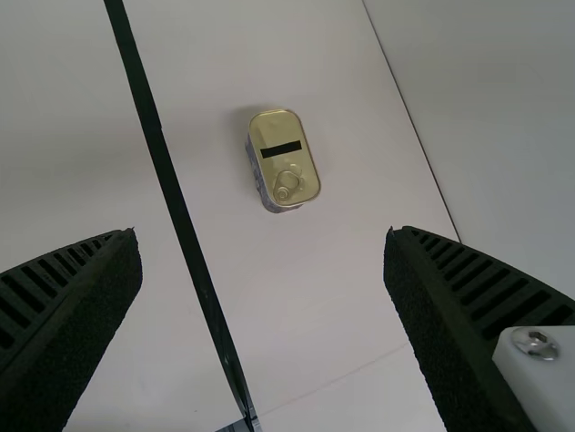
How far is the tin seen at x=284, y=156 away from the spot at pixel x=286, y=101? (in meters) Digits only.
0.10
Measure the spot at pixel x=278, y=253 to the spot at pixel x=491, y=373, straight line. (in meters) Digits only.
0.33
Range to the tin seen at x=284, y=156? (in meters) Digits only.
0.36
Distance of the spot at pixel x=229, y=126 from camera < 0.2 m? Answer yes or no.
no
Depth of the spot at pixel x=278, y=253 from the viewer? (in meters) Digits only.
0.39
